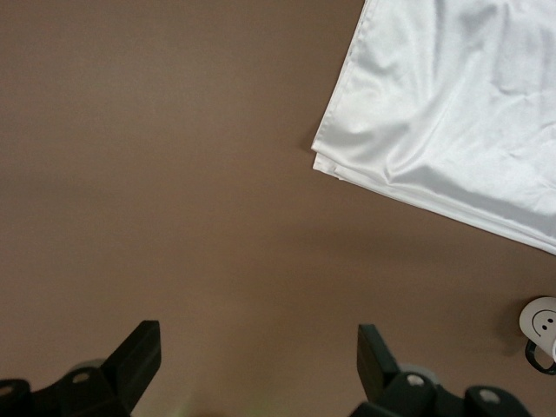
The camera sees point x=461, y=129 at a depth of 0.525 m.
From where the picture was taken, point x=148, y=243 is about 0.567 m away.
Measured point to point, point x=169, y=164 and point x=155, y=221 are 0.098 m apart.
